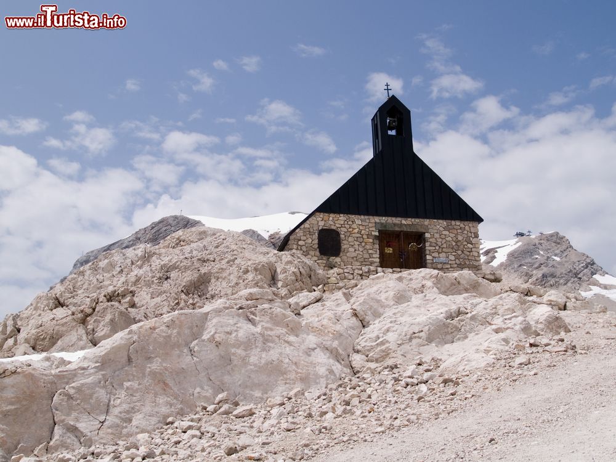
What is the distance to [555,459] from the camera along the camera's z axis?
575 cm

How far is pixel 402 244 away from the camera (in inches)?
856

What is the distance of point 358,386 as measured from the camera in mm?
9336

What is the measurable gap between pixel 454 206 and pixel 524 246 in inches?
1439

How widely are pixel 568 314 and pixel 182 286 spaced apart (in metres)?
8.84

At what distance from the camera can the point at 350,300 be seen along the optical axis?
12602mm

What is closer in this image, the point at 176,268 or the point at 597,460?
the point at 597,460

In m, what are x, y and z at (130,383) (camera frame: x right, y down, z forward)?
(-2.70, 2.31, 9.05)

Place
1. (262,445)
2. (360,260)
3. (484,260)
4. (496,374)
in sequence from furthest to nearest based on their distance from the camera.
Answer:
(484,260) > (360,260) > (496,374) > (262,445)

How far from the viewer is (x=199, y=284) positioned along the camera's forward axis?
1495 cm

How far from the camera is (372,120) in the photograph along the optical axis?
2436 cm

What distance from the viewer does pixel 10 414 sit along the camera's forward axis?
8.30m

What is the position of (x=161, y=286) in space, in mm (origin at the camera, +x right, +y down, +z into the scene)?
(-3593, 1369, 14664)

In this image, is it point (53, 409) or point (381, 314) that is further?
point (381, 314)

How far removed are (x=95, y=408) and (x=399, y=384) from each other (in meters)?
4.50

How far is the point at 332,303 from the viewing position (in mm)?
12461

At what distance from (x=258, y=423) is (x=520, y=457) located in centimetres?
373

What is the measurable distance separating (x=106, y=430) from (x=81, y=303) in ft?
20.2

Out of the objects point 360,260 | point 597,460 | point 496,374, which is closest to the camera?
point 597,460

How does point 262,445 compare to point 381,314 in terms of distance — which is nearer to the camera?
point 262,445

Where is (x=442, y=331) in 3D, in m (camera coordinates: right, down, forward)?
(2.46, 1.84, 10.90)

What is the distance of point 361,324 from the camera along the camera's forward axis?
11625 mm

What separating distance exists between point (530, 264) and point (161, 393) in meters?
48.7
